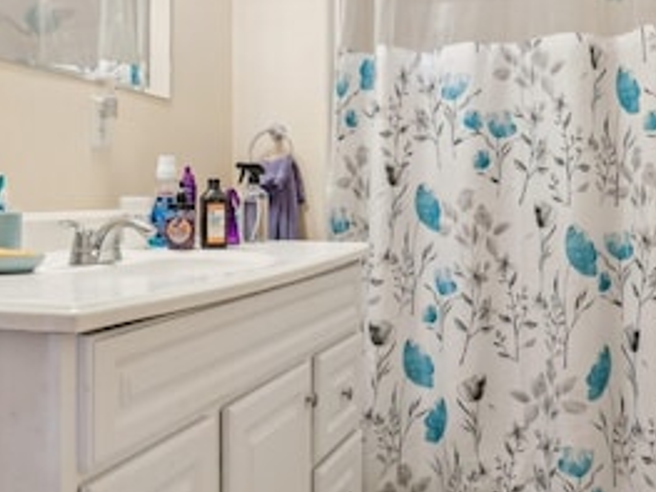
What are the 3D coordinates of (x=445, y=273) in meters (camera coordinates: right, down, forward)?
(0.35, 0.08, 2.25)

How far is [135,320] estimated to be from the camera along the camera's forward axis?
978 mm

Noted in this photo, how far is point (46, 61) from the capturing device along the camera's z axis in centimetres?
158

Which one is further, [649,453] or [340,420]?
[649,453]

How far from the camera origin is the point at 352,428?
186cm

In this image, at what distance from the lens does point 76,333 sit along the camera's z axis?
88cm

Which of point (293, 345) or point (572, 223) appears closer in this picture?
point (293, 345)

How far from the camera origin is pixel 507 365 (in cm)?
224

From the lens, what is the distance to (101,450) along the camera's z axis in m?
0.93

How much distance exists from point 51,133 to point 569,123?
1.37m

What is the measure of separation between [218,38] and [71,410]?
1590mm

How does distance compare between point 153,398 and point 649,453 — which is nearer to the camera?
point 153,398

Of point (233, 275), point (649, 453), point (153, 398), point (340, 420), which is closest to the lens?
point (153, 398)

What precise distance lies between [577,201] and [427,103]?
0.52 m

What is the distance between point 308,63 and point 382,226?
54 cm

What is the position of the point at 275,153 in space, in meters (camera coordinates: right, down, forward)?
(-0.16, -0.29, 2.33)

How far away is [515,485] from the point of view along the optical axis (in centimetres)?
225

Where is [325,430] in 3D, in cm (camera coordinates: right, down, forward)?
(0, 40, 167)

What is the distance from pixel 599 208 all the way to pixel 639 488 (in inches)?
30.9

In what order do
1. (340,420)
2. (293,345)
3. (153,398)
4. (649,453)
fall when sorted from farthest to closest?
(649,453)
(340,420)
(293,345)
(153,398)

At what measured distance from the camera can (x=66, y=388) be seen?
0.89m

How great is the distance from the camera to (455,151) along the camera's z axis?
2222 millimetres

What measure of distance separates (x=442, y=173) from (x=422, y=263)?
28cm
